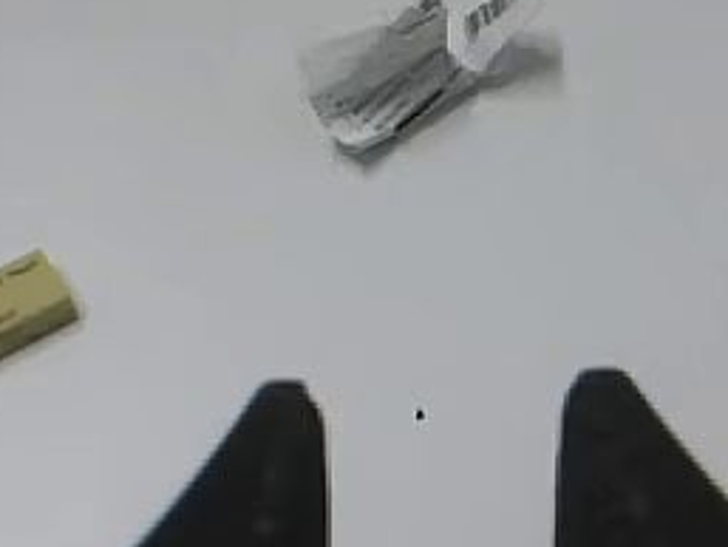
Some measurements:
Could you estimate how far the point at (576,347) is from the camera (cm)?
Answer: 38.0 centimeters.
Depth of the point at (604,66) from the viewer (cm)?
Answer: 43.7 centimeters.
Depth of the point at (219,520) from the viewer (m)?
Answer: 0.094 meters.
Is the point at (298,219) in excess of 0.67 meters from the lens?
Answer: No.
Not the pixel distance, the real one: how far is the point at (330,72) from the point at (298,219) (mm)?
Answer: 58 millimeters.
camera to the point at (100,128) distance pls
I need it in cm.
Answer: 43.1 centimeters.
